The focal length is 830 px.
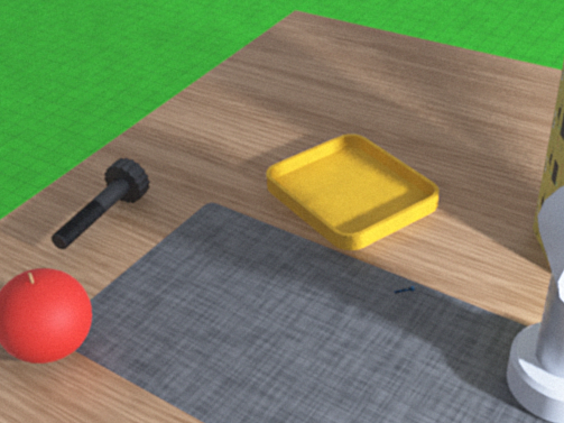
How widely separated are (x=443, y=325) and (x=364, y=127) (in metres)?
0.34

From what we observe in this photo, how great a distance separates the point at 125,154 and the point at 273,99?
0.698 feet

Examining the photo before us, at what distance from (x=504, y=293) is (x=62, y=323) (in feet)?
1.32

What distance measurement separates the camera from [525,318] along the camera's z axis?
75.3 cm

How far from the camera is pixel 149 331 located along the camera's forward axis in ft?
2.49

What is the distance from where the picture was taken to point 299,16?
1285mm

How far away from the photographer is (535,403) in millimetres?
655

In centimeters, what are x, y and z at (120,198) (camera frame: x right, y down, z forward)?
(-17.3, -1.4, 89.2)

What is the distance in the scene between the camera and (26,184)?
89.79 inches

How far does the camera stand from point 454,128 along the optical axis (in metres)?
1.01

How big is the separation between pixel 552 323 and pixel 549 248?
0.226 feet

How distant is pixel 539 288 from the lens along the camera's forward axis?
782 mm

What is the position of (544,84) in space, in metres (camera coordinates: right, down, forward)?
(0.342, -0.165, 1.086)

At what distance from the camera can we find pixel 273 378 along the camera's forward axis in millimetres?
708
